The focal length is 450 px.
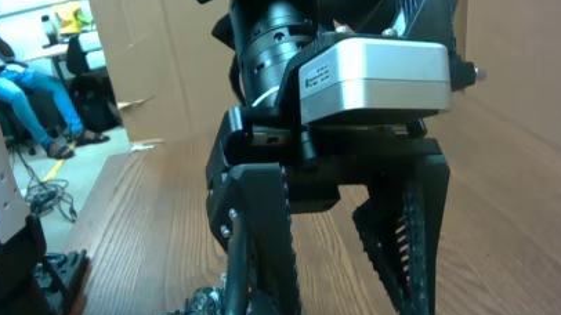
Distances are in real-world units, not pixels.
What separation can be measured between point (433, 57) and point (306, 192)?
10.7 centimetres

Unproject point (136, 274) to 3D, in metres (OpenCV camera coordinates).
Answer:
(-0.199, 0.160, 0.606)

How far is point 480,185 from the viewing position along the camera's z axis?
2.233 ft

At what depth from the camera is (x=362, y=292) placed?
20.59 inches

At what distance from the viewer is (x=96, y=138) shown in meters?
3.373

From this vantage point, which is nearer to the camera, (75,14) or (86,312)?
(86,312)

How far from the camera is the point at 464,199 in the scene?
654 millimetres

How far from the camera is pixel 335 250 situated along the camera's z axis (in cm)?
59.4

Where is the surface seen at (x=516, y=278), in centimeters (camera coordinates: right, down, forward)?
(25.5, 13.1, 51.2)

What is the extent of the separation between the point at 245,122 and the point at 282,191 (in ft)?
0.115

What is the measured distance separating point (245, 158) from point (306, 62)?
5.3 centimetres

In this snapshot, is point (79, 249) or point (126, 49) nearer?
point (79, 249)

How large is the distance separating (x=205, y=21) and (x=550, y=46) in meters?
0.622

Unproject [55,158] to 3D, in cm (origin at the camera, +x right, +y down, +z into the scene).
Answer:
(-167.5, 0.6, 320.9)

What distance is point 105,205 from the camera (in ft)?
2.609

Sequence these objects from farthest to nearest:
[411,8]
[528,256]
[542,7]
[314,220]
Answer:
[542,7]
[314,220]
[528,256]
[411,8]

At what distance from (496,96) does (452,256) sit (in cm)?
46.1

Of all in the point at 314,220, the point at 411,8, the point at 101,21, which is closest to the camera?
the point at 411,8

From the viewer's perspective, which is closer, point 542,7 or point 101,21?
point 542,7

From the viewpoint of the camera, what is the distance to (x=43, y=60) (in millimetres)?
3392

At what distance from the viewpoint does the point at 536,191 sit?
0.648m

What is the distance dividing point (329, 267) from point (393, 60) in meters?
0.447

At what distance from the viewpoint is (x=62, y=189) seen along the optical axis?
2680 mm
